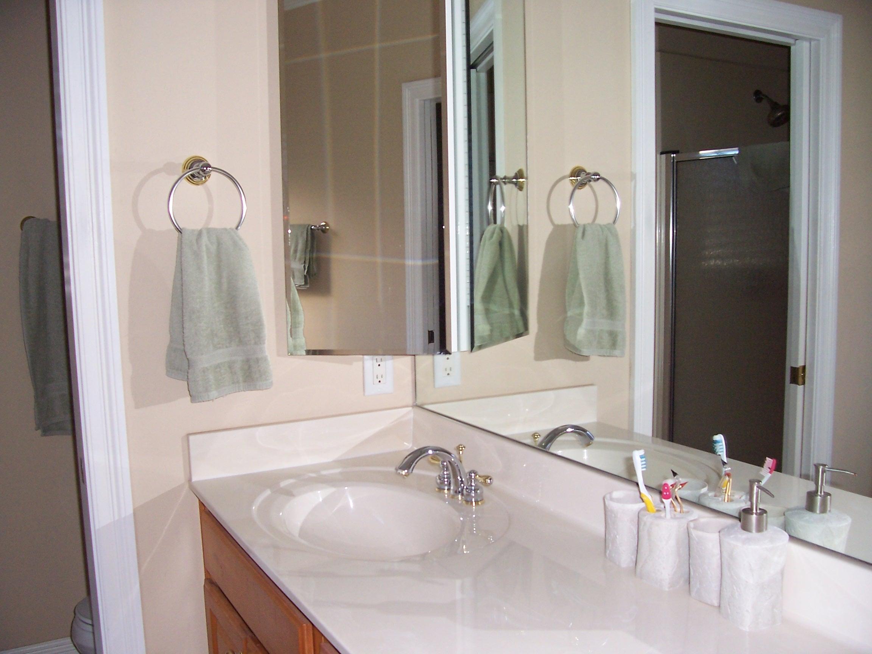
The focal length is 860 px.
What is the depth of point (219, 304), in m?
1.718
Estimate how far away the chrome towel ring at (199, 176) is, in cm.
177.8
